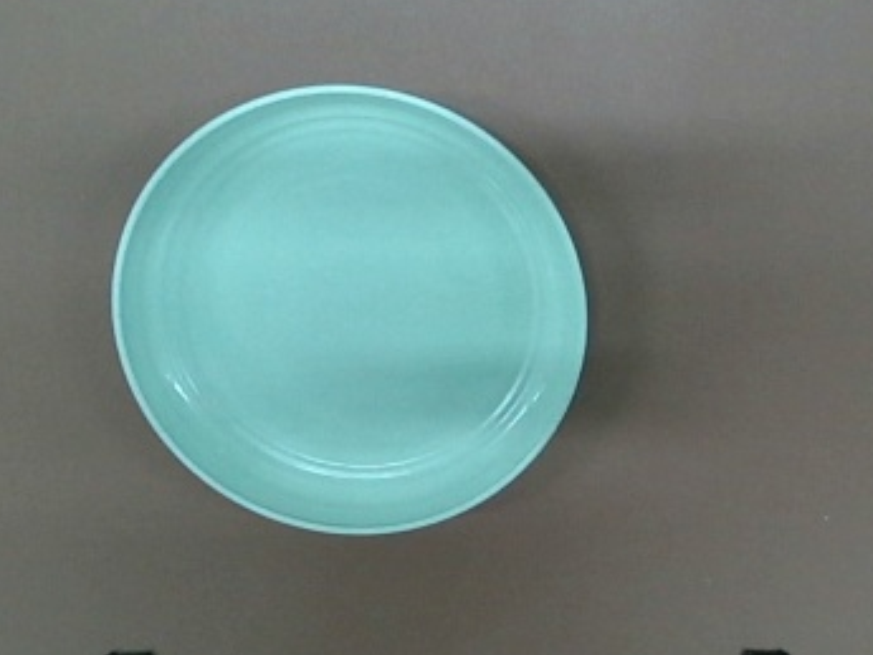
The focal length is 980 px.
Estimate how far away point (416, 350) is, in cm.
44.0
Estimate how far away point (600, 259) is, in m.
0.433
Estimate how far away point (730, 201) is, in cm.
42.7
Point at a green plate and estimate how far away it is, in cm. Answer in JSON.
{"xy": [350, 289], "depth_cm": 43.2}
